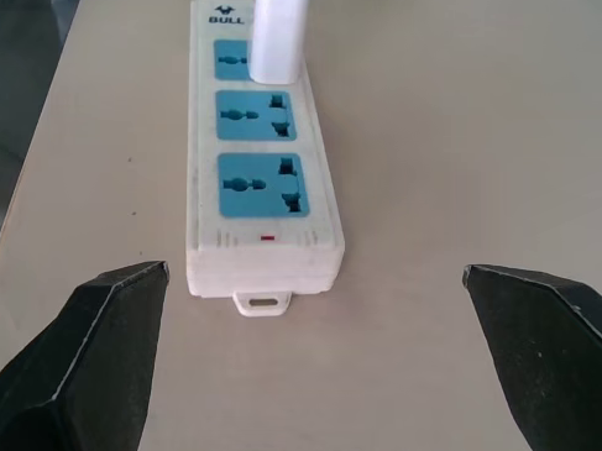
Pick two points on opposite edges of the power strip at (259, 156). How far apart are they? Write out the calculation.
Physical size ≈ 5.5 cm
Edges: (188, 156), (324, 156)
Size in pixels = 324 - 188 = 136 px
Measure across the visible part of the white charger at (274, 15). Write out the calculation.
Physical size ≈ 2.2 cm
Edges: (253, 15), (305, 17)
Size in pixels = √((305 - 253)² + (17 - 15)²) = 52 px
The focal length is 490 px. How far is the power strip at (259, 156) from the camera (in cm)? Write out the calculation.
Distance = focal length × physical size / size in pixels = 490 × 5.5 / 136 = 19.8 cm
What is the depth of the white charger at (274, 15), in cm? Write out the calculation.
Distance = focal length × physical size / size in pixels = 490 × 2.2 / 52 = 20.7 cm
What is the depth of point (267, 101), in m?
0.218
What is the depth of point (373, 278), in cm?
21.1
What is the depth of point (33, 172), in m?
0.220
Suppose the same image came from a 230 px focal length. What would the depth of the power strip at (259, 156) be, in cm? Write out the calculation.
Distance = focal length × physical size / size in pixels = 230 × 5.5 / 136 = 9.3 cm
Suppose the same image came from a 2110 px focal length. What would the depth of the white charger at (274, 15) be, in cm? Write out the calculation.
Distance = focal length × physical size / size in pixels = 2110 × 2.2 / 52 = 89.3 cm
